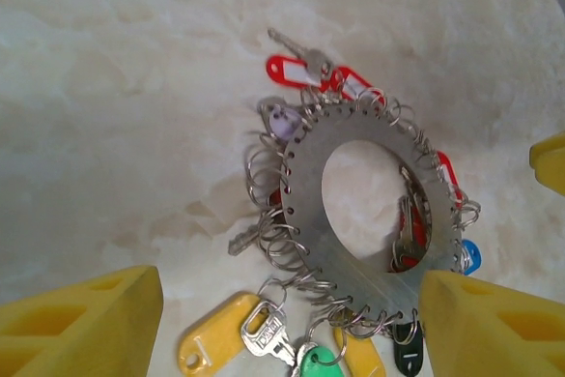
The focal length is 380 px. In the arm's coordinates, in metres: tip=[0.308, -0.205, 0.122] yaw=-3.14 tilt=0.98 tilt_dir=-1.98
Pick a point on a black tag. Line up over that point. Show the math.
Black tag: pixel (407, 355)
Spot straight below the gripper: (174, 298)
Gap right in the picture ~ 0.143 m
Gap up in the picture ~ -0.028 m
Picture right, in the arm's axes = (cos(yaw), sin(yaw)) = (cos(-3.14), sin(-3.14)) = (-1.000, -0.002)
Picture up, in the arm's axes = (-sin(yaw), cos(yaw)) = (0.002, -1.000)
Move = gap right * picture right + gap up * picture up = 0.143 * (-1.000, -0.002) + (-0.028) * (0.002, -1.000) = (-0.143, 0.028) m
Goal = tip + move = (0.308, -0.205) + (-0.143, 0.028) = (0.165, -0.177) m
Distance to move = sqrt((-0.143)**2 + 0.028**2) = 0.146 m
Lined up to begin with (within 0.02 m)? 0.146 >= 0.02, so no
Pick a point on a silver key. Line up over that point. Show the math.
Silver key: pixel (269, 340)
Spot straight below the gripper: (174, 298)
Gap right in the picture ~ 0.052 m
Gap up in the picture ~ -0.019 m
Picture right, in the arm's axes = (cos(yaw), sin(yaw)) = (cos(-3.14), sin(-3.14)) = (-1.000, -0.002)
Picture up, in the arm's axes = (-sin(yaw), cos(yaw)) = (0.002, -1.000)
Move = gap right * picture right + gap up * picture up = 0.052 * (-1.000, -0.002) + (-0.019) * (0.002, -1.000) = (-0.052, 0.019) m
Goal = tip + move = (0.308, -0.205) + (-0.052, 0.019) = (0.256, -0.186) m
Distance to move = sqrt((-0.052)**2 + 0.019**2) = 0.055 m
Lined up to begin with (within 0.02 m)? 0.055 >= 0.02, so no
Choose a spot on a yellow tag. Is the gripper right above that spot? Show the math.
Yellow tag: pixel (211, 343)
Spot straight below the gripper: (174, 298)
Gap right in the picture ~ 0.020 m
Gap up in the picture ~ -0.019 m
Picture right, in the arm's axes = (cos(yaw), sin(yaw)) = (cos(-3.14), sin(-3.14)) = (-1.000, -0.002)
Picture up, in the arm's axes = (-sin(yaw), cos(yaw)) = (0.002, -1.000)
Move = gap right * picture right + gap up * picture up = 0.020 * (-1.000, -0.002) + (-0.019) * (0.002, -1.000) = (-0.020, 0.019) m
Goal = tip + move = (0.308, -0.205) + (-0.020, 0.019) = (0.288, -0.186) m
Distance to move = sqrt((-0.020)**2 + 0.019**2) = 0.028 m
Lined up (within 0.02 m)? 0.028 >= 0.02, so no
